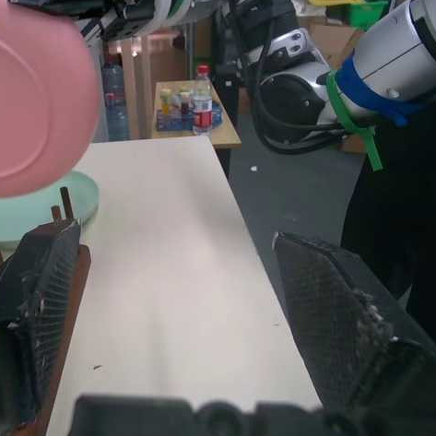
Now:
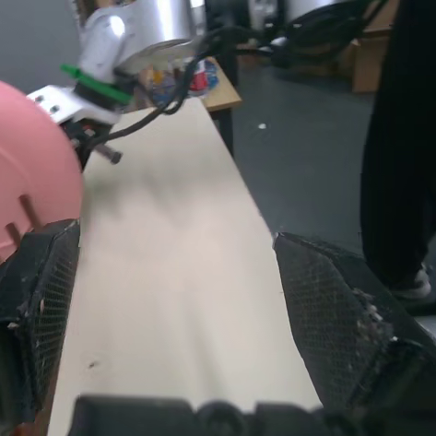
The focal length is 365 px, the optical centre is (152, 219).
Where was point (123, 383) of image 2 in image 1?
[117, 386]
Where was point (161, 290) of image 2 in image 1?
[159, 307]
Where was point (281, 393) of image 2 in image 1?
hidden
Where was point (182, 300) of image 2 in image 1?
[178, 318]
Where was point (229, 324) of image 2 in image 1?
[218, 346]
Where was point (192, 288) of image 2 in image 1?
[187, 309]
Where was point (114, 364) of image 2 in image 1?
[110, 368]
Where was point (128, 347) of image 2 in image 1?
[125, 354]
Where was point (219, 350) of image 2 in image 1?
[208, 367]
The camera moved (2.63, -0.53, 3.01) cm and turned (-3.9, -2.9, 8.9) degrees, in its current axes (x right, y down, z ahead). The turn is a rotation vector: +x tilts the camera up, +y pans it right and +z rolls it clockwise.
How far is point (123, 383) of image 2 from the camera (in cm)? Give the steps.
Same point in image 1: (117, 386)
Lens distortion: small
Without the rotation = (117, 386) rotated by (3.9, 2.9, -8.9) degrees = (160, 358)
Parallax in x = 160 - 123 = 37 px
Pixels from centre = 160 - 152 = 8 px
Depth = (focal length * move right - pixels from centre * move ahead) / parallax = (365 * 2.63 - 8 * 3.01) / 37 = (959.95 - 24.08) / 37 = 935.87 / 37 = 25.3 cm
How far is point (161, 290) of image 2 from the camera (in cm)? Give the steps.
Same point in image 1: (159, 307)
Lens distortion: small
Without the rotation = (159, 307) rotated by (3.9, 2.9, -8.9) degrees = (189, 278)
Parallax in x = 189 - 161 = 28 px
Pixels from centre = 189 - 152 = 37 px
Depth = (focal length * move right - pixels from centre * move ahead) / parallax = (365 * 2.63 - 37 * 3.01) / 28 = (959.95 - 111.37) / 28 = 848.58 / 28 = 30.3 cm
